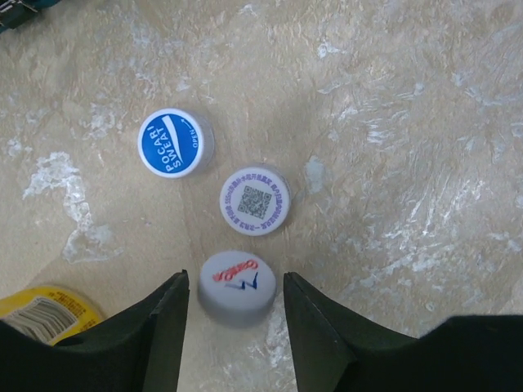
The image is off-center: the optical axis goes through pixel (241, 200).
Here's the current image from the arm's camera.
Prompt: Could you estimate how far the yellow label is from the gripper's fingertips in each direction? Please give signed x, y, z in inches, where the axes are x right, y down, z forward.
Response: (-3.3, 0.5, 0.3)

